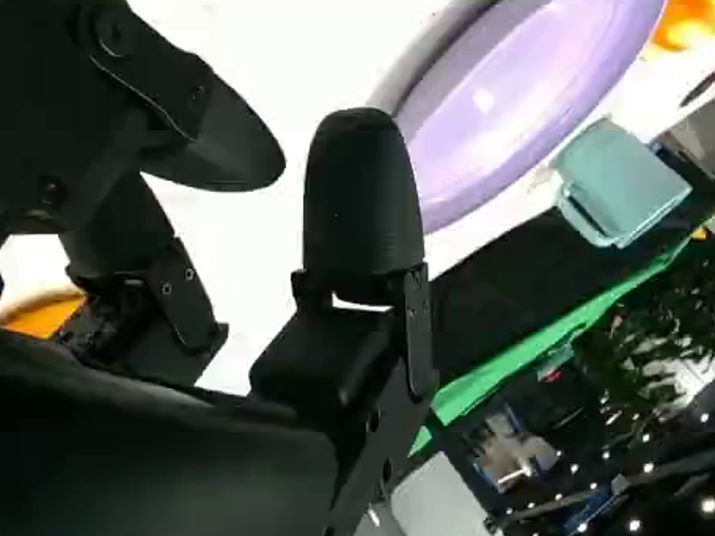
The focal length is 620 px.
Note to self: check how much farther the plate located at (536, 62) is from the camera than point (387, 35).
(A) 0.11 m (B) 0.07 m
(A) 0.11 m
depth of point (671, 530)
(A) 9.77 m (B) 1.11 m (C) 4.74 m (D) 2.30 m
(C) 4.74 m
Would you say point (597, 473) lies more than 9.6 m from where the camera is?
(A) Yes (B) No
(B) No
